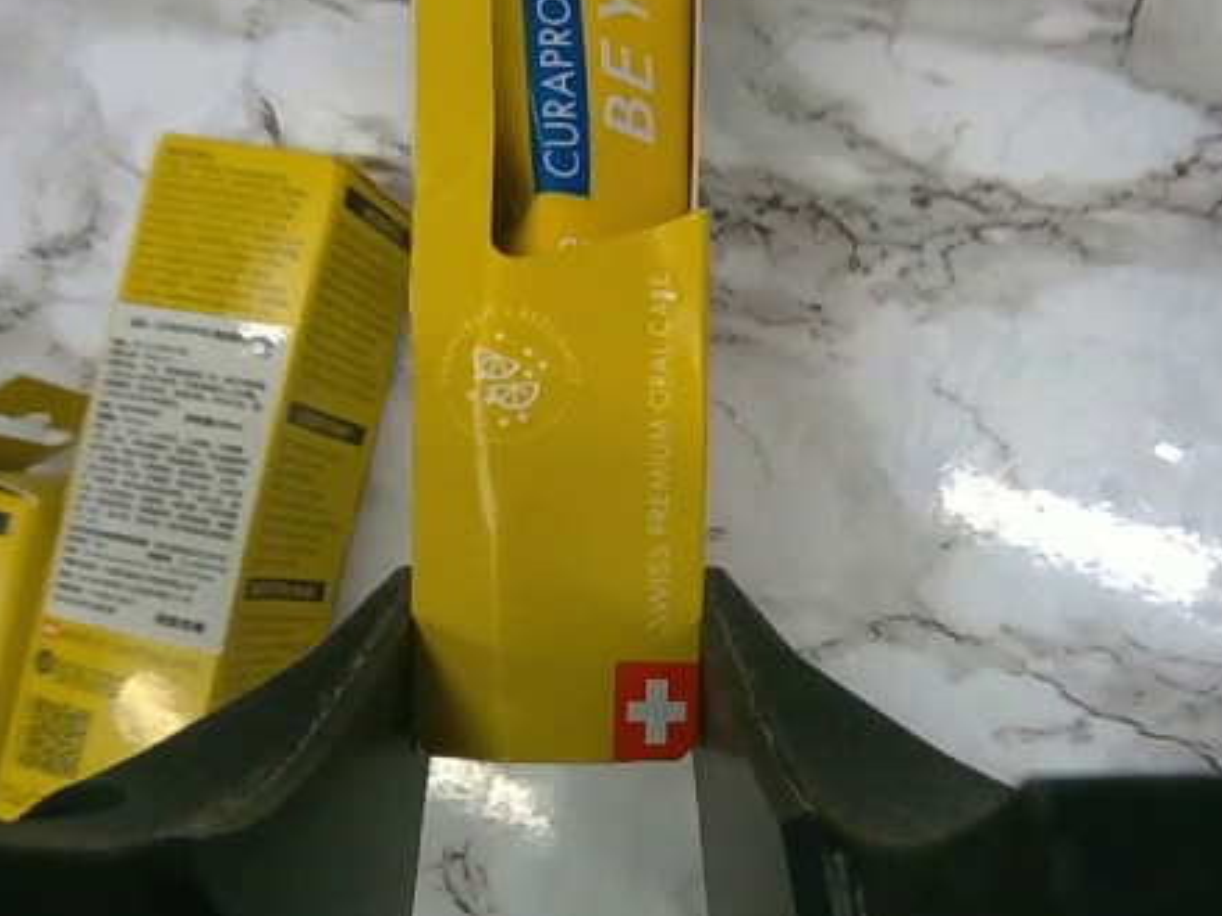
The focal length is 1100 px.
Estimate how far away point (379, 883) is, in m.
0.103
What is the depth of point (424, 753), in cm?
12.5
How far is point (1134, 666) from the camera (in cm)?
18.4
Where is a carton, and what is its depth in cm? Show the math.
Pixel: (254, 327)
Opposite edges: (76, 465), (349, 533)
Apparent span = sqrt((349 - 76)^2 + (533 - 465)^2) = 281 px
Physical span ≈ 4.8 cm
Depth = focal length * physical span / apparent span = 1100 * 4.8 / 281 = 18.8 cm
